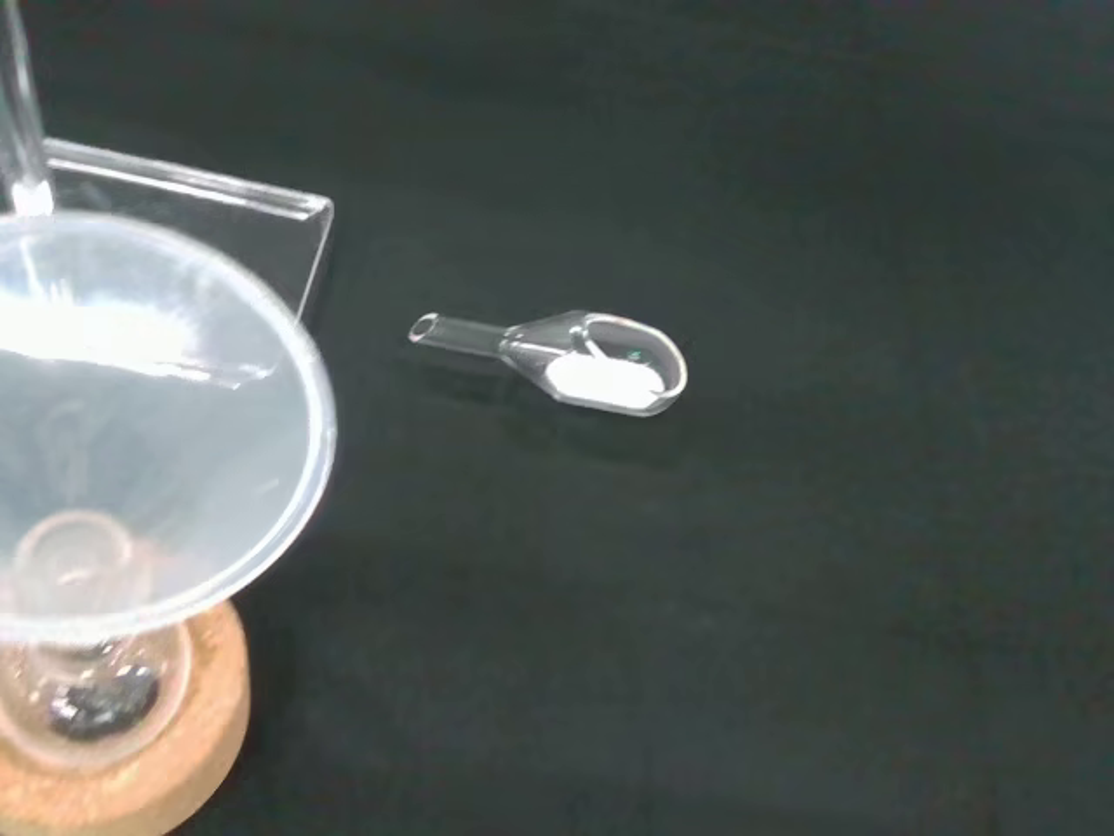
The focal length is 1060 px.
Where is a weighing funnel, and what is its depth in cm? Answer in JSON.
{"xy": [590, 361], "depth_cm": 41.4}
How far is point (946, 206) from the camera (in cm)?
53.3
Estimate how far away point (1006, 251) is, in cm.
52.3
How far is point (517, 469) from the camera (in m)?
0.39
